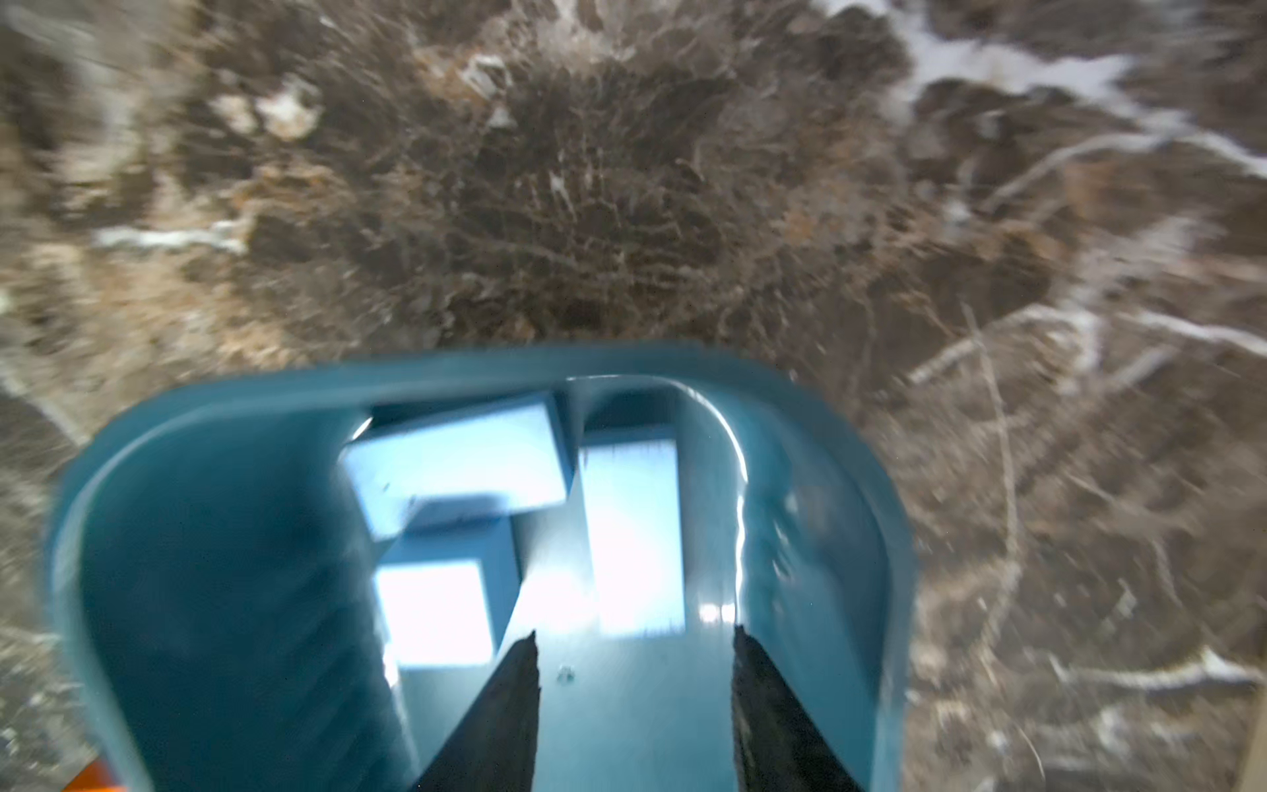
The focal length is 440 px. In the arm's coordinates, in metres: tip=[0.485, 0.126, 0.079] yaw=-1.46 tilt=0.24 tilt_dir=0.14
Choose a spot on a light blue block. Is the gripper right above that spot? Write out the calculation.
Light blue block: pixel (446, 575)
Where the gripper would land: (631, 552)
Gap right in the image ≈ -0.050 m
Gap up in the image ≈ 0.003 m
Image right, in the arm's axes = (cos(yaw), sin(yaw)) = (cos(-1.46), sin(-1.46)) = (0.111, -0.994)
Image up, in the arm's axes = (-sin(yaw), cos(yaw)) = (0.994, 0.111)
Move = gap right × image right + gap up × image up = -0.050 × (0.111, -0.994) + 0.003 × (0.994, 0.111) = (-0.003, 0.050) m
New position = tip + move = (0.485, 0.126) + (-0.003, 0.050) = (0.482, 0.176) m
Distance to move = √((-0.003)² + 0.050²) = 0.050 m
Lined up (within 0.02 m)? 0.050 ≥ 0.02, so no
